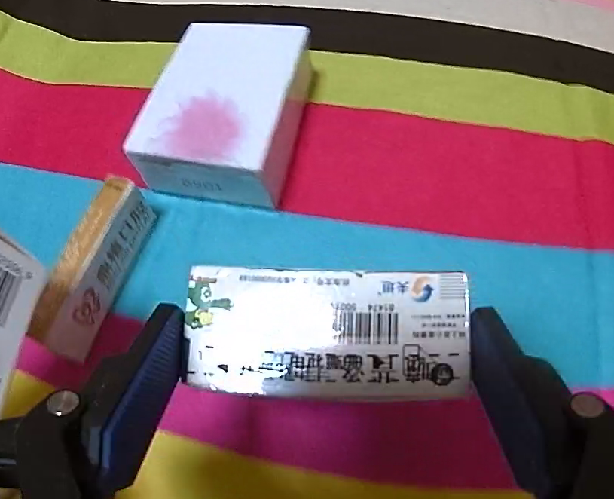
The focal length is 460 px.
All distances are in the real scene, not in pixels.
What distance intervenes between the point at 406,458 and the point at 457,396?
0.071m

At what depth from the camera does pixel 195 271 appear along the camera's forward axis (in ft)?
0.384

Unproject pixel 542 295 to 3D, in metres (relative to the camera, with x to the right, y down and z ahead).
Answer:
(0.100, 0.022, 0.181)

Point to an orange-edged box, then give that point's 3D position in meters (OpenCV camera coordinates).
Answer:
(97, 280), at (-0.087, 0.015, 0.180)

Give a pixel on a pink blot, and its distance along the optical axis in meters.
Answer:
(220, 116), 0.191 meters

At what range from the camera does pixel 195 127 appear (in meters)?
0.190

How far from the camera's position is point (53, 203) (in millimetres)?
222

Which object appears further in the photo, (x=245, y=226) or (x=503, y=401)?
(x=245, y=226)

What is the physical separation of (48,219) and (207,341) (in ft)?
0.519

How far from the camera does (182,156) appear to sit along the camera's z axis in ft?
0.603

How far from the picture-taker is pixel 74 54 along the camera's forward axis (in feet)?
0.896

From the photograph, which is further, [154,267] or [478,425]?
[154,267]

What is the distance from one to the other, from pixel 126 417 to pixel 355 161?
0.167 meters

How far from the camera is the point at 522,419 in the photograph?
3.05 inches

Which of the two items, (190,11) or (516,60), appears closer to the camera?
(516,60)

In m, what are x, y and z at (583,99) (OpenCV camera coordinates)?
(0.162, -0.083, 0.225)

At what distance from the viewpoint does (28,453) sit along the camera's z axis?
0.062 metres

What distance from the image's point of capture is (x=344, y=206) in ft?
0.680

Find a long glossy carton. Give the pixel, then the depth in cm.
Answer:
(330, 332), 11.0 cm

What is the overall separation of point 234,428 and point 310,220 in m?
0.095
